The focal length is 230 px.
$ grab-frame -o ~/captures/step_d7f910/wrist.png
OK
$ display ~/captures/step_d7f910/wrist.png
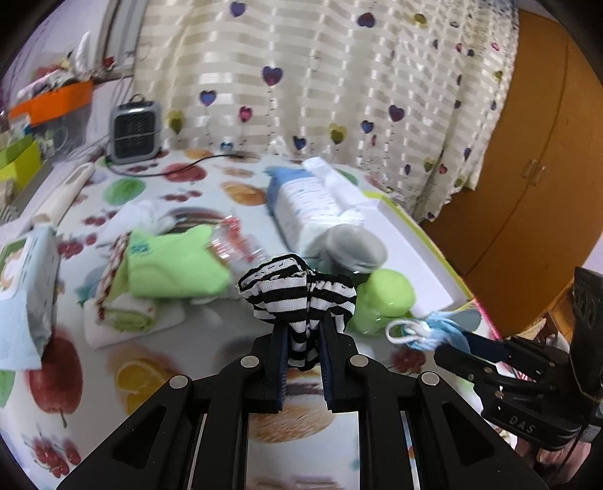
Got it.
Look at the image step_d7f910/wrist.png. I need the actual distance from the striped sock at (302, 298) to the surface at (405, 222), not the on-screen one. 14.3 inches.
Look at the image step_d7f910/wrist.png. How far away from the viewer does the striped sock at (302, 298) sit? 4.3 inches.
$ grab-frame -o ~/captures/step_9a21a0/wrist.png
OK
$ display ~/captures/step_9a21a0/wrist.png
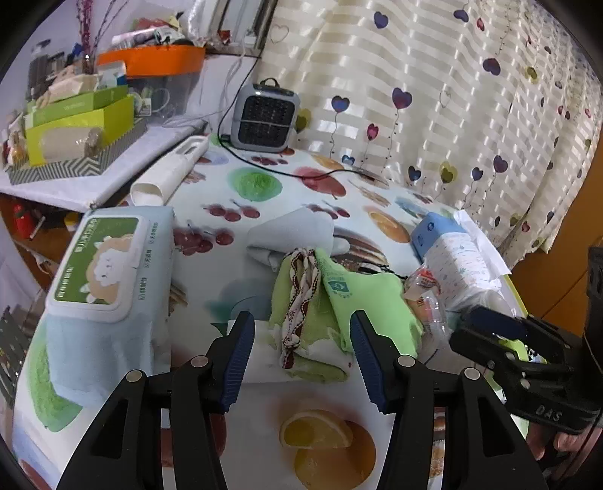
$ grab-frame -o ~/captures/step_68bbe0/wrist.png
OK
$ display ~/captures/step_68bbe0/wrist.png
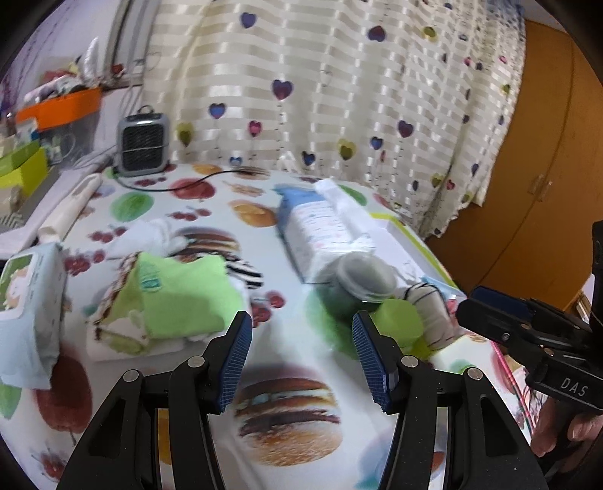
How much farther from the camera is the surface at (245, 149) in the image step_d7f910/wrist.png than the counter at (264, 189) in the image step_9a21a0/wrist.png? 11.3 inches.
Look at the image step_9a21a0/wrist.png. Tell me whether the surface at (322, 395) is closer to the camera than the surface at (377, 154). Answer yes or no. Yes.
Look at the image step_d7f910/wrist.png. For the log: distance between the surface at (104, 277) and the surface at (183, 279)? 2.7 inches.
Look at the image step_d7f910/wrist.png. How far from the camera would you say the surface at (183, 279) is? 6.5 inches.
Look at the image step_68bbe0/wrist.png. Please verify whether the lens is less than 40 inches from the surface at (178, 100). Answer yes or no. Yes.
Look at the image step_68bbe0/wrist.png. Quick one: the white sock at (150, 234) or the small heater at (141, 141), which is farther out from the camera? The small heater.
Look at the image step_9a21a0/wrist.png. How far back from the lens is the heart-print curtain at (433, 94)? 17.2 inches.
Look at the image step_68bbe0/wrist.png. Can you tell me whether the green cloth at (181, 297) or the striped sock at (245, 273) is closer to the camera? The green cloth.
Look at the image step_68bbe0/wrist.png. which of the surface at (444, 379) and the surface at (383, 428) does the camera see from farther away The surface at (383, 428).
